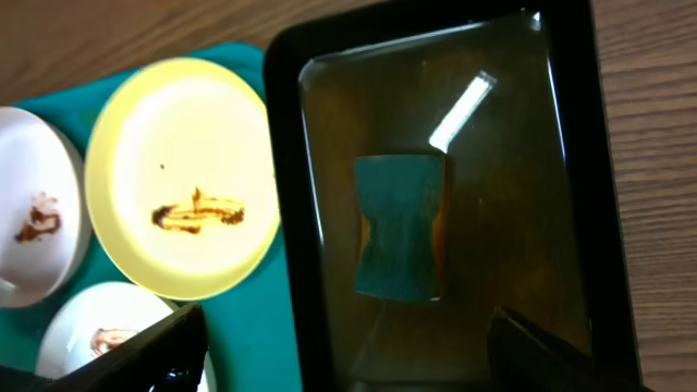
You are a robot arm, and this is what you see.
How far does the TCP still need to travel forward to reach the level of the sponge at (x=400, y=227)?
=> I'd say 11.7 centimeters.
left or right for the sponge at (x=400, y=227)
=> From what I can see, right.
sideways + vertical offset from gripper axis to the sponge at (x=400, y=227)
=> The gripper should go 3.3 centimeters right and 3.7 centimeters down.
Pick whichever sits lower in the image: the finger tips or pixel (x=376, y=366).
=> In the image, pixel (x=376, y=366) appears lower than the finger tips.
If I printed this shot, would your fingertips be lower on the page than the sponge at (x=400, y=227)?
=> Yes.
